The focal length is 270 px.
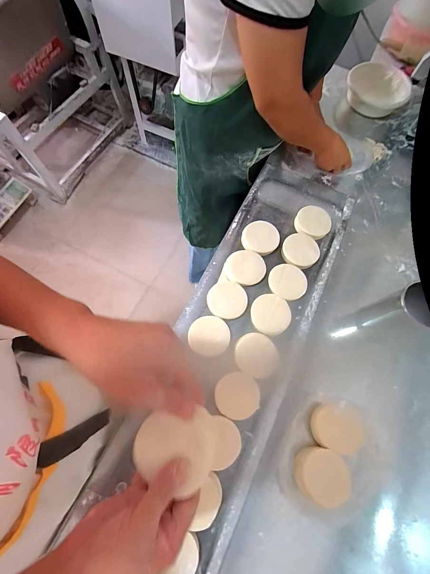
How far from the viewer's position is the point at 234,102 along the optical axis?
0.590m

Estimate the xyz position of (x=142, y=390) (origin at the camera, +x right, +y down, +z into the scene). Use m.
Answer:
(-0.070, 0.099, 0.261)

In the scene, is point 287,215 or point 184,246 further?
point 184,246

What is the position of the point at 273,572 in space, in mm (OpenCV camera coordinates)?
(104, 511, 487)

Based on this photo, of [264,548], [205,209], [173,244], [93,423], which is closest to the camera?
[93,423]

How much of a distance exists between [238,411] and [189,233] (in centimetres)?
75.4

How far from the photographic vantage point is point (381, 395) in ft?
1.903

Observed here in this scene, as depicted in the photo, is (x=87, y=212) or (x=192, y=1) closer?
(x=192, y=1)

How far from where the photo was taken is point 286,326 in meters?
0.588

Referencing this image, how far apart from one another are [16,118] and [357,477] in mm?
2680

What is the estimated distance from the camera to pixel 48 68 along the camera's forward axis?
135.2 centimetres

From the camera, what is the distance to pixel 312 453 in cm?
51.8

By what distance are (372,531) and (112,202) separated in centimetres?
189.1

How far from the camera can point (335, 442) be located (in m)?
0.525

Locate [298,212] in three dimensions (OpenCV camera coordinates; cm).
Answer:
(21.8, -19.2, 70.5)

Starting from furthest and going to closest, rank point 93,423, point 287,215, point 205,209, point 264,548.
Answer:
point 205,209 > point 287,215 > point 264,548 > point 93,423

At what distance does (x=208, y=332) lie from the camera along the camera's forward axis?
22.78 inches

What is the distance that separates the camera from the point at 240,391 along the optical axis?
21.46 inches

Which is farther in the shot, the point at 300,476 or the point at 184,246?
the point at 184,246

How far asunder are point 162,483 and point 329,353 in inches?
17.54

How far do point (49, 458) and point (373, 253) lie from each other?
2.565 ft

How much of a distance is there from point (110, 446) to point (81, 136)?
2081mm

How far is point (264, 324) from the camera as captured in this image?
592mm
